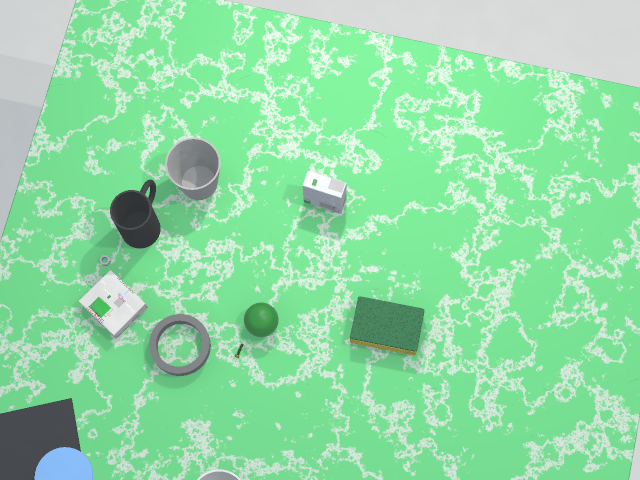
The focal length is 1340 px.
Input: How far is the sponge at pixel 387,325 from where the picture was taken? In feet, please.
Output: About 7.1 feet.
Input: Estimate how far from the lens the cup at pixel 194,167 is. In feet, please.
Output: About 7.5 feet.
Input: So how far away from us is pixel 387,431 in this picture? In feet, please.
Output: About 7.1 feet.
Input: In this image, is the box at pixel 113,304 over 3.5 feet away from the camera?
Output: Yes.
